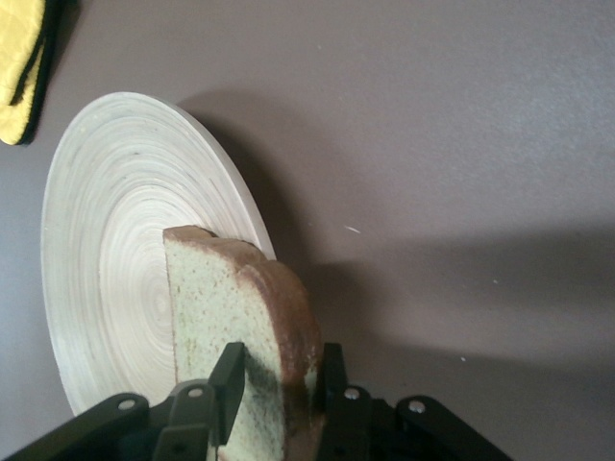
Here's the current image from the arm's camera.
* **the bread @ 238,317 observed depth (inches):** 7
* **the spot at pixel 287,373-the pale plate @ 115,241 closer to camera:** spot at pixel 287,373
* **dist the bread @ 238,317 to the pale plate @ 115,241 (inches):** 8
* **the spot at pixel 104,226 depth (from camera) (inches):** 13
